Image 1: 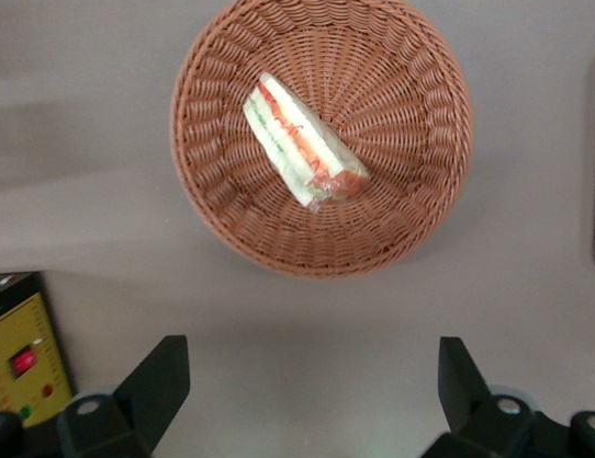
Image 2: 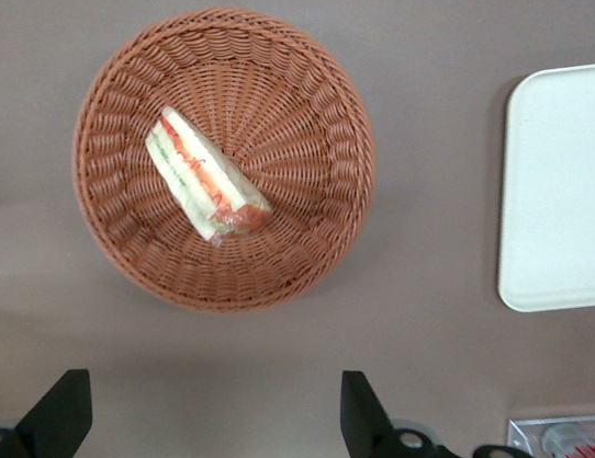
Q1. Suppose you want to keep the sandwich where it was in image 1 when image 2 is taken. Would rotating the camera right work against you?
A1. Yes.

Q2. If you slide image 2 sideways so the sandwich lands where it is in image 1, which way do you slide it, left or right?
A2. Right.

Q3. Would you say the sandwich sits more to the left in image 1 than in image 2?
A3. No.

